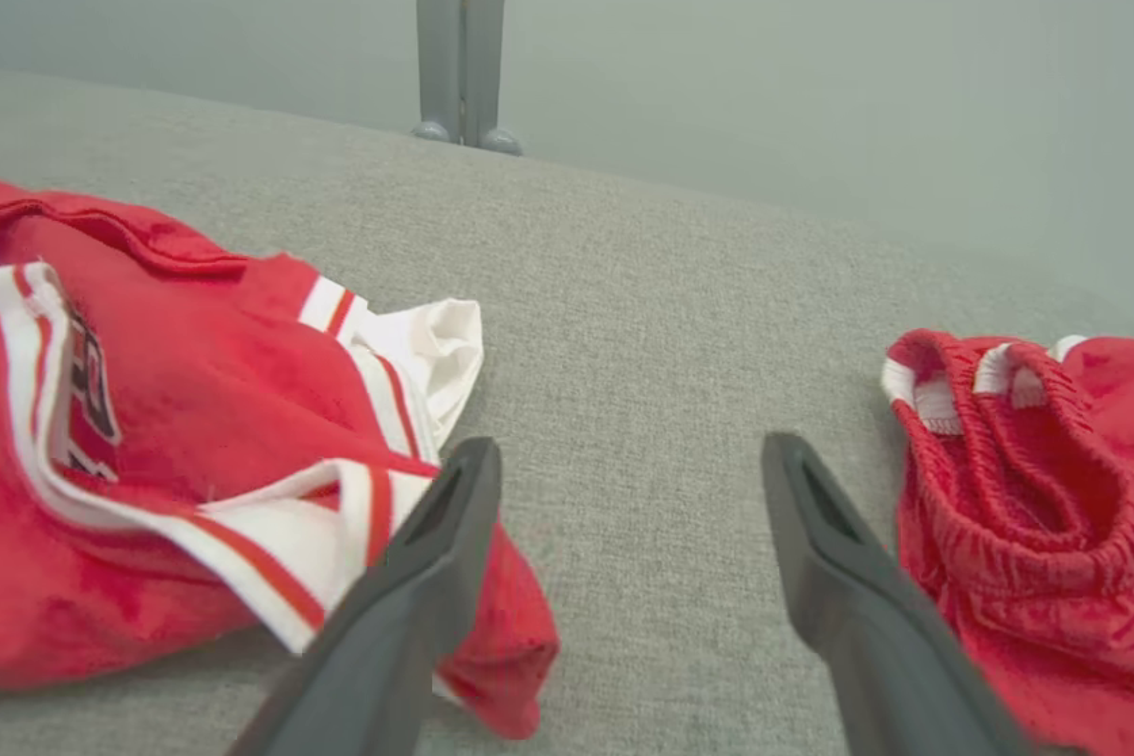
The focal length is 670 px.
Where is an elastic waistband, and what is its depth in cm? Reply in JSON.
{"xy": [1119, 568], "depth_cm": 15.3}
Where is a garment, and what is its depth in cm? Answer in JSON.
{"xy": [8, 458], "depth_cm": 13.6}
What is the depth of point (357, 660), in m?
0.068
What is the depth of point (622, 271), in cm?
28.6
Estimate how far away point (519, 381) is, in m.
0.226
